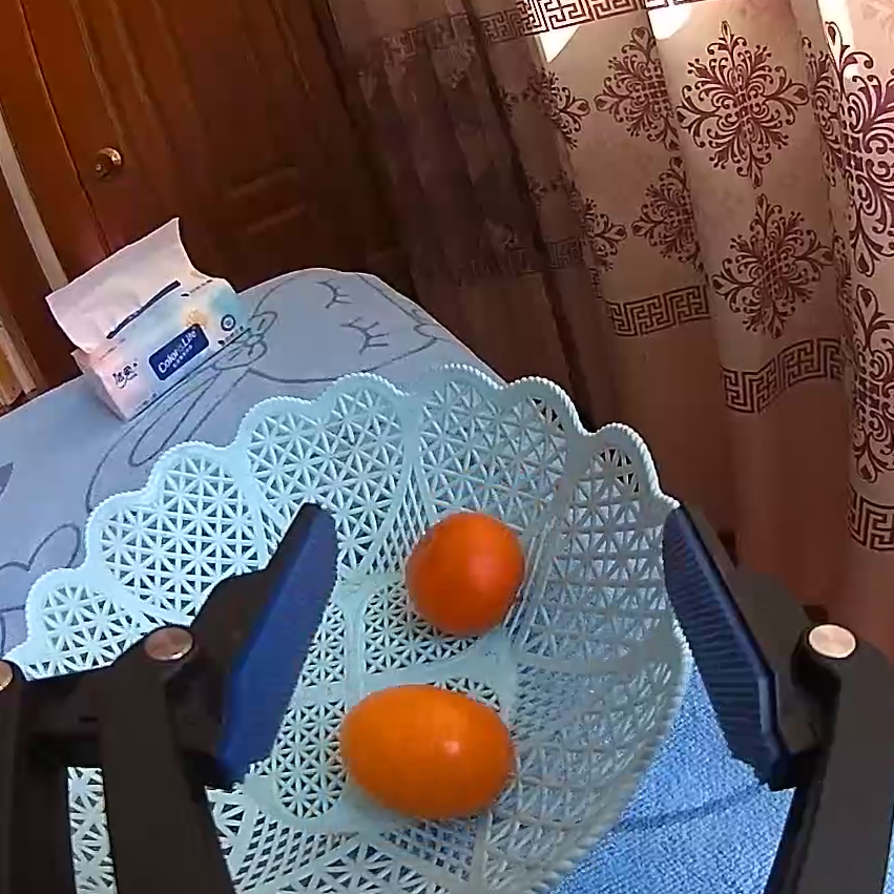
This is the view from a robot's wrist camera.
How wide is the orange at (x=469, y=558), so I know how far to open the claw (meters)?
0.035 meters
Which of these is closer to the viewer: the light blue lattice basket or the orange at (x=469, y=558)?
the light blue lattice basket
